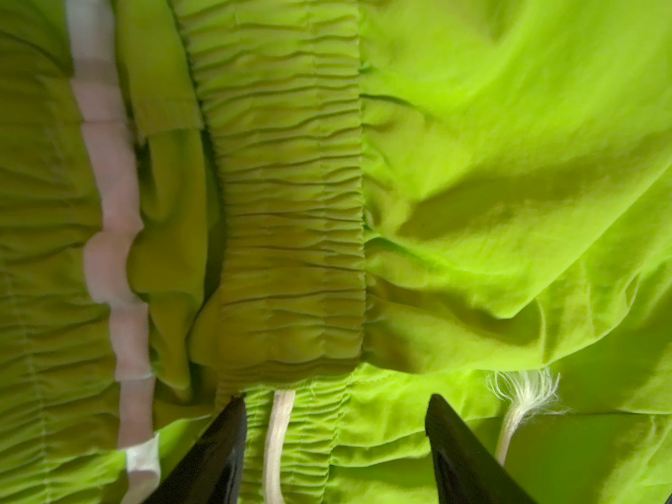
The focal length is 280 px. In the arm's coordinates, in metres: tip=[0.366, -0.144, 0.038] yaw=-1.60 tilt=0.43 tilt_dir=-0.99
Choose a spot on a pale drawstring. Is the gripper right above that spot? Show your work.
Pale drawstring: pixel (285, 396)
Going straight down, the gripper lands at: (326, 397)
Offset right in the image ≈ -0.014 m
Offset up in the image ≈ 0.006 m
Image right, in the arm's axes = (cos(yaw), sin(yaw)) = (cos(-1.60), sin(-1.60)) = (-0.029, -1.000)
Image up, in the arm's axes = (-sin(yaw), cos(yaw)) = (1.000, -0.029)
Move = offset right * image right + offset up * image up = -0.014 * (-0.029, -1.000) + 0.006 * (1.000, -0.029) = (0.006, 0.014) m
Target = tip + move = (0.366, -0.144) + (0.006, 0.014) = (0.372, -0.130) m
Distance to move = sqrt(0.006^2 + 0.014^2) = 0.015 m
Lined up (within 0.02 m)? 0.015 < 0.02, so yes
